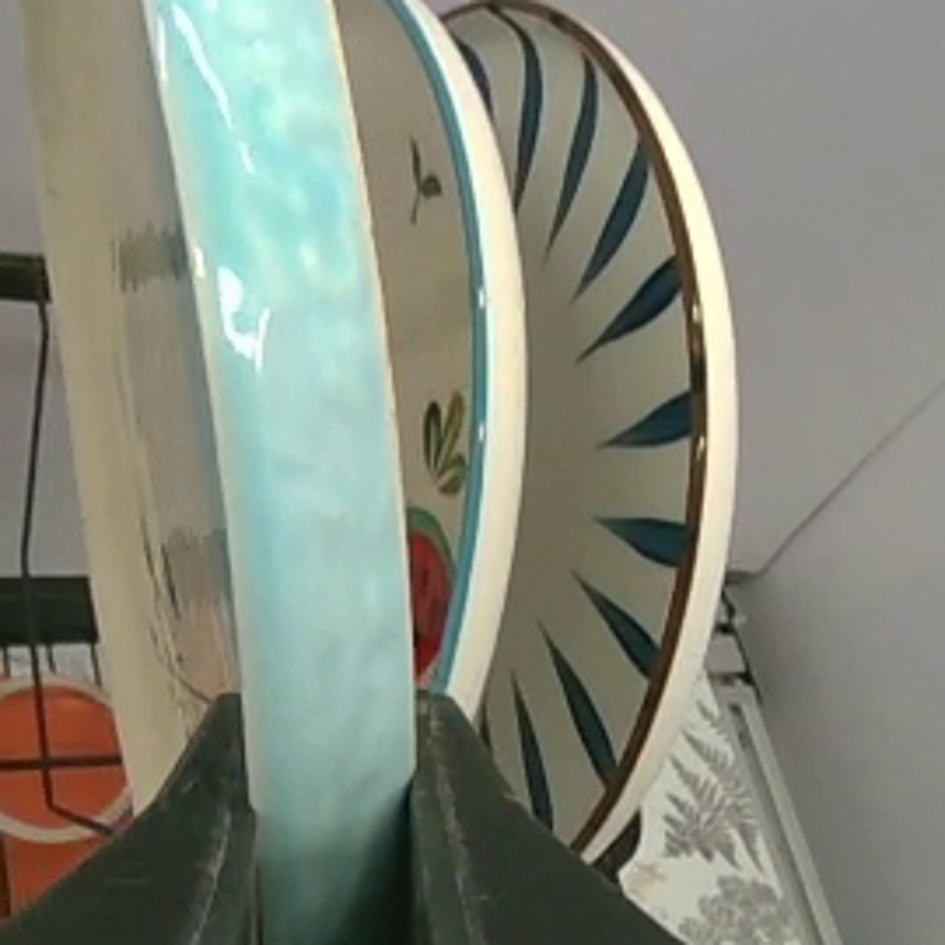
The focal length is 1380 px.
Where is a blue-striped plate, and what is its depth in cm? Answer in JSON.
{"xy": [631, 379], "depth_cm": 25.5}
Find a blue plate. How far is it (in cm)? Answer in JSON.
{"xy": [222, 334], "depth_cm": 10.3}
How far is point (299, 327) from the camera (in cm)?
10.5
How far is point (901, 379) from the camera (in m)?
0.618
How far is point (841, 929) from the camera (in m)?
0.672
